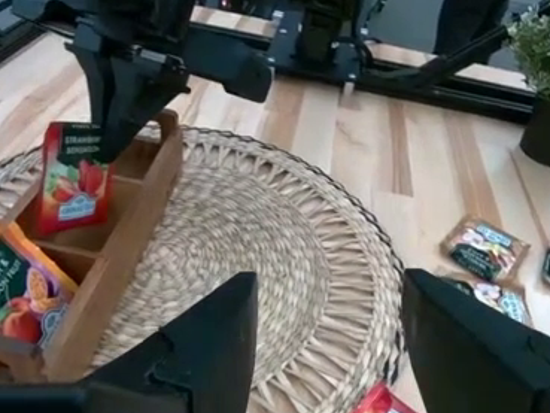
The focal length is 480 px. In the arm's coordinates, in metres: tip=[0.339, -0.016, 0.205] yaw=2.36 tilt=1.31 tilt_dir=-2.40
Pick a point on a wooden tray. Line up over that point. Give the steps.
Wooden tray: pixel (108, 260)
Spot straight below the gripper: below the picture
Error right in the picture: about -0.101 m
Error up in the picture: about 0.151 m
Picture right, in the arm's axes = (cos(yaw), sin(yaw)) = (cos(2.36), sin(2.36)) = (-0.710, 0.704)
Picture up, in the arm's axes = (-sin(yaw), cos(yaw)) = (-0.704, -0.710)
Move = error right * picture right + error up * picture up = -0.101 * (-0.710, 0.704) + 0.151 * (-0.704, -0.710) = (-0.035, -0.178) m
Goal = tip + move = (0.339, -0.016) + (-0.035, -0.178) = (0.304, -0.194) m
Distance to move = sqrt((-0.035)^2 + (-0.178)^2) = 0.181 m
Lined up to begin with (within 0.02 m)? 0.181 >= 0.02, so no
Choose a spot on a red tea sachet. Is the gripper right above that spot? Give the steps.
Red tea sachet: pixel (76, 182)
Spot straight below the gripper: below the picture
Error right in the picture: about -0.136 m
Error up in the picture: about 0.201 m
Picture right, in the arm's axes = (cos(yaw), sin(yaw)) = (cos(2.36), sin(2.36)) = (-0.710, 0.704)
Picture up, in the arm's axes = (-sin(yaw), cos(yaw)) = (-0.704, -0.710)
Move = error right * picture right + error up * picture up = -0.136 * (-0.710, 0.704) + 0.201 * (-0.704, -0.710) = (-0.045, -0.238) m
Goal = tip + move = (0.339, -0.016) + (-0.045, -0.238) = (0.294, -0.254) m
Distance to move = sqrt((-0.045)^2 + (-0.238)^2) = 0.242 m
Lined up (within 0.02 m)? 0.242 >= 0.02, so no
